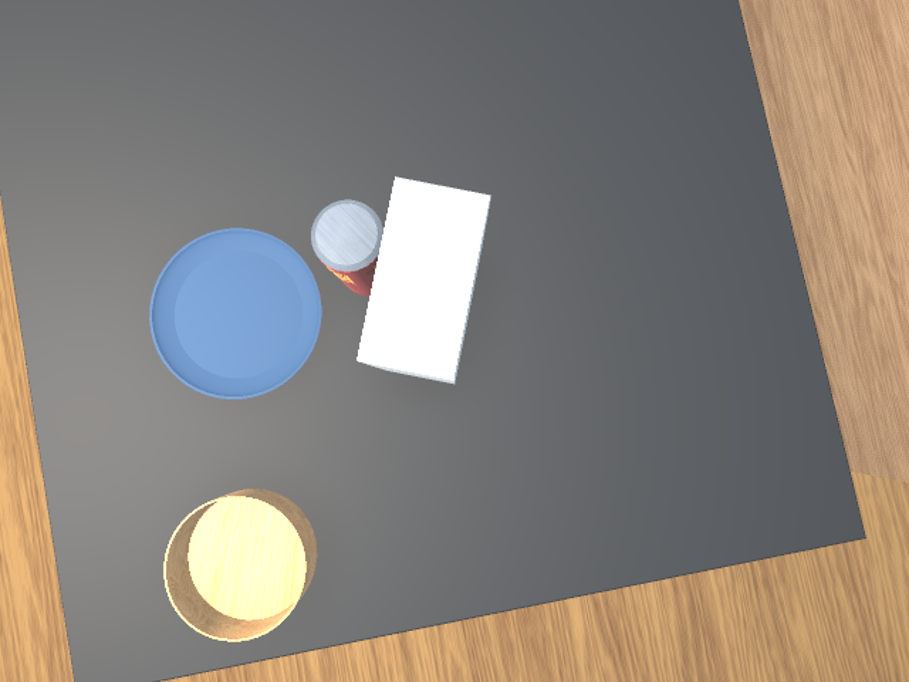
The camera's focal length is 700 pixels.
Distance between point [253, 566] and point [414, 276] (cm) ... 33.0 cm
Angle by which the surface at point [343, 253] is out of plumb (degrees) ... 90°
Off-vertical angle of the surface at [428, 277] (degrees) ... 90°
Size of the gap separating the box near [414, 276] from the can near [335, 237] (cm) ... 0.7 cm
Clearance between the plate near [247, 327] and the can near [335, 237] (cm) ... 2.2 cm
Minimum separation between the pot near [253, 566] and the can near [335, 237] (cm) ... 19.2 cm
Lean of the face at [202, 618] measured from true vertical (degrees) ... 0°
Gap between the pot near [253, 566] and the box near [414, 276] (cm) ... 14.3 cm
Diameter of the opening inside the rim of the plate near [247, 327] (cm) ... 14.9 cm
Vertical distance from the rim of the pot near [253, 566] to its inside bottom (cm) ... 4.7 cm
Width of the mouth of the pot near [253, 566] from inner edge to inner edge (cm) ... 11.3 cm
